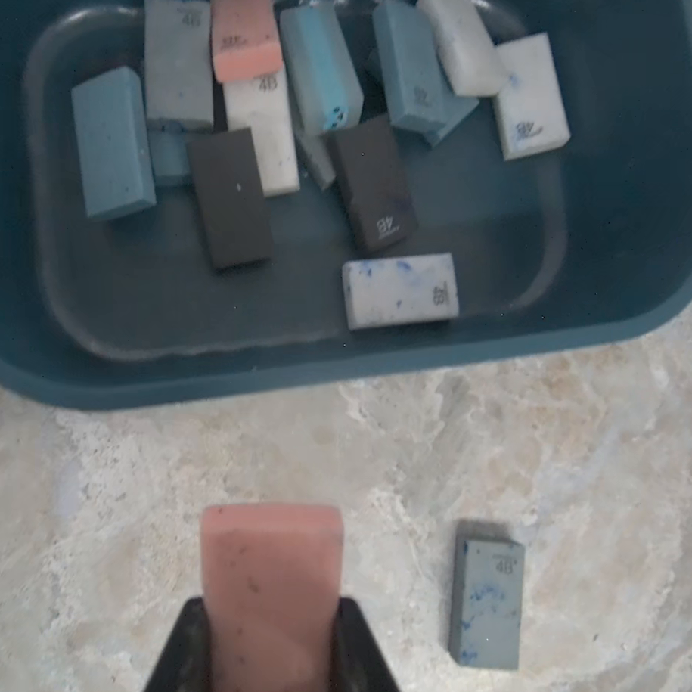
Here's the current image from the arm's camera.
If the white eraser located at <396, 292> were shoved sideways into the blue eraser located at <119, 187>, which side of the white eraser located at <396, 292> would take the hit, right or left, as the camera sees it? Left.
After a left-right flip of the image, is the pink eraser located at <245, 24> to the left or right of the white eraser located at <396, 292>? Right.
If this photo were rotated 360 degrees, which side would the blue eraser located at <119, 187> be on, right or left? Left.
